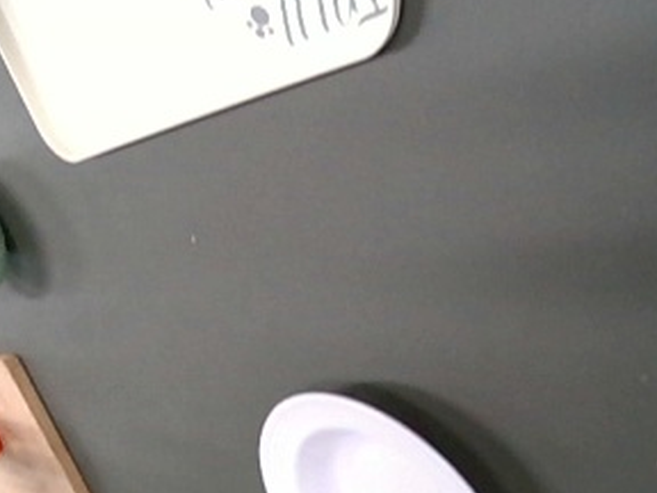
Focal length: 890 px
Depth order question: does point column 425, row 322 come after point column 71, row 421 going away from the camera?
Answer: no
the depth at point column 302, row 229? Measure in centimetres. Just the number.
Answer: 56.5
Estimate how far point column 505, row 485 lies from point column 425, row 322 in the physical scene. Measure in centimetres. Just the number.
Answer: 11.7
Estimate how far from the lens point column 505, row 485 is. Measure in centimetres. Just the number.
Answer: 54.3
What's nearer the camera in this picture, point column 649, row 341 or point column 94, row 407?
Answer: point column 649, row 341
